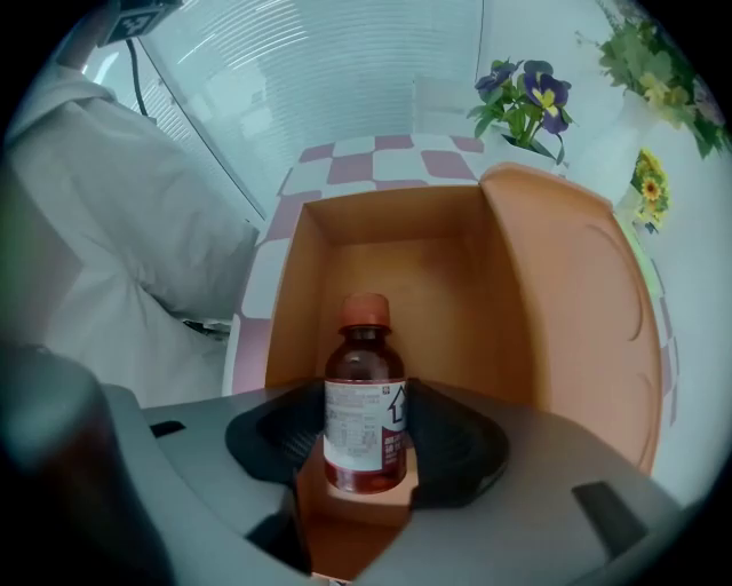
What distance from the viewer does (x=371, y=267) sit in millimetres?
142

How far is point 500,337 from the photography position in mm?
96

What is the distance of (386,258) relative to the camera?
143 mm

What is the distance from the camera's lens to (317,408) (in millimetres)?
81

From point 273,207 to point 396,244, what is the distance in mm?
171

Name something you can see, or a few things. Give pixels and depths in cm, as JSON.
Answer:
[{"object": "small round brown bottle", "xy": [364, 402], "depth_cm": 7.5}]

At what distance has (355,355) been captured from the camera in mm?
84

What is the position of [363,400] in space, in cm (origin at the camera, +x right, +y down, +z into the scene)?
(-0.2, 5.1, 7.6)

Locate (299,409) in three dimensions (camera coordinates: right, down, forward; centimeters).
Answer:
(-3.2, 5.3, 6.8)

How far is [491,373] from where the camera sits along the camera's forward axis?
0.325ft

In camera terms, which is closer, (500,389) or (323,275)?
(500,389)

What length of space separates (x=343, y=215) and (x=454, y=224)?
8.7cm

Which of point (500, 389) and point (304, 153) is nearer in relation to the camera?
point (500, 389)

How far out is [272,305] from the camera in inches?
5.73

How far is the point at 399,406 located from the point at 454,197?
0.434ft

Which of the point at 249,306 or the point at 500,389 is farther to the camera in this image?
the point at 249,306

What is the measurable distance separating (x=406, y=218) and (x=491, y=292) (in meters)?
0.083

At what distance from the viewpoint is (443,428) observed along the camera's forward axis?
58 mm
